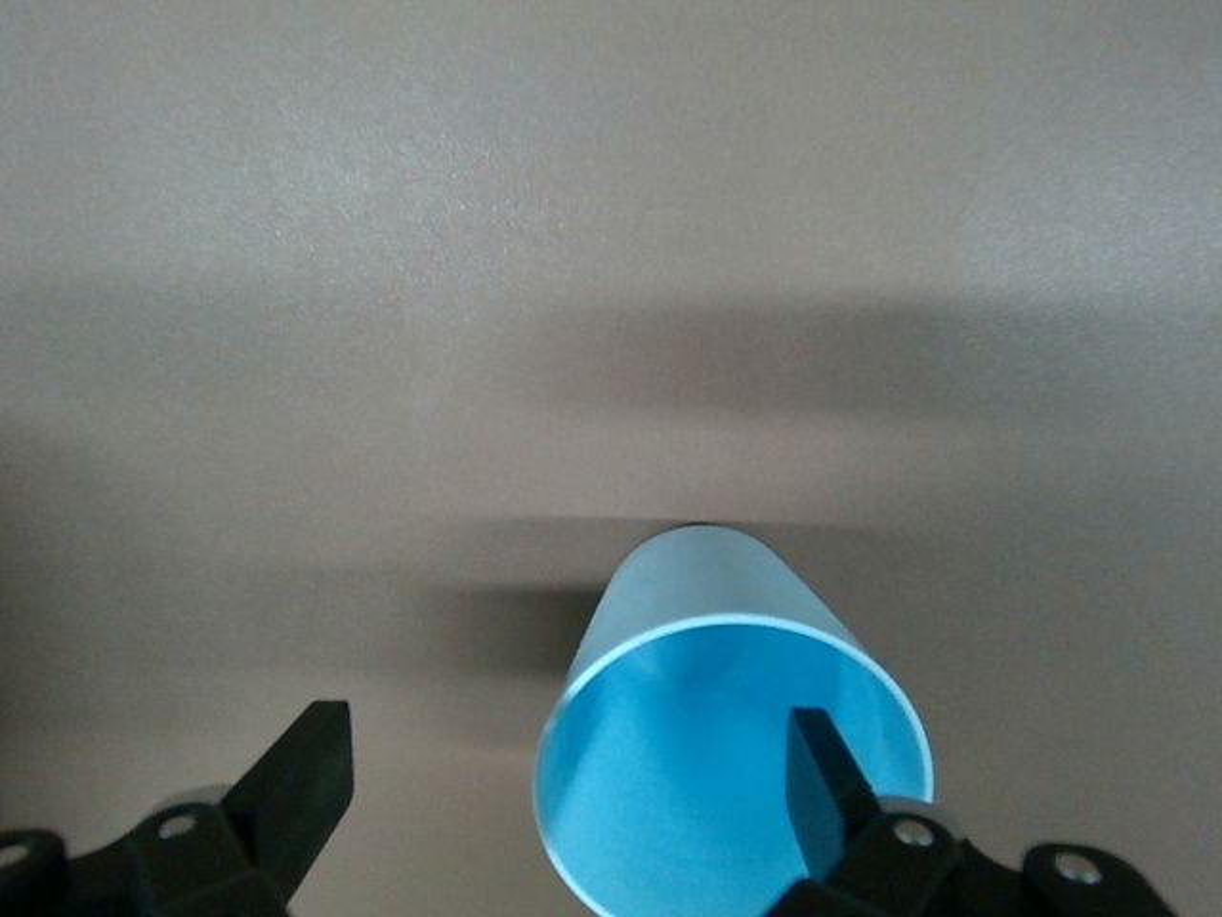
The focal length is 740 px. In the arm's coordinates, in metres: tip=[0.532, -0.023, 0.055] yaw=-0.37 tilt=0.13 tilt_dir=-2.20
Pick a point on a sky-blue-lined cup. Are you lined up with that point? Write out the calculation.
Sky-blue-lined cup: at (659, 768)
Where the gripper would land: (570, 746)
Gap right in the image ≈ 0.019 m
Gap up in the image ≈ -0.022 m
Image right, in the arm's axes = (cos(yaw), sin(yaw)) = (cos(-0.37), sin(-0.37)) = (0.932, -0.362)
Image up, in the arm's axes = (-sin(yaw), cos(yaw)) = (0.362, 0.932)
Move = gap right · image right + gap up · image up = 0.019 · (0.932, -0.362) + (-0.022) · (0.362, 0.932) = (0.010, -0.027) m
New position = tip + move = (0.532, -0.023) + (0.010, -0.027) = (0.542, -0.050) m
Distance to move = √(0.010² + (-0.027)²) = 0.029 m
Lined up (within 0.02 m)? 0.029 ≥ 0.02, so no
